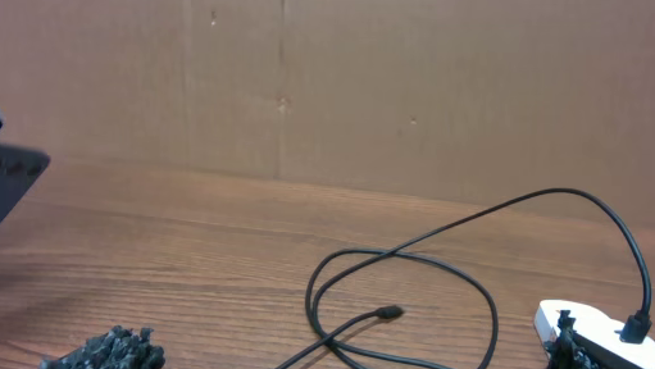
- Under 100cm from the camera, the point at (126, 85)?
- Yes
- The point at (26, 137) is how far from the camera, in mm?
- About 718mm
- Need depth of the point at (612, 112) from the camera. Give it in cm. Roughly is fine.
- About 53cm
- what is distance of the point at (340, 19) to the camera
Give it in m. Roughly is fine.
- About 0.56m
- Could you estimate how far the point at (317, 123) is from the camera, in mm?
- About 618mm
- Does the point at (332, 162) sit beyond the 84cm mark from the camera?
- No
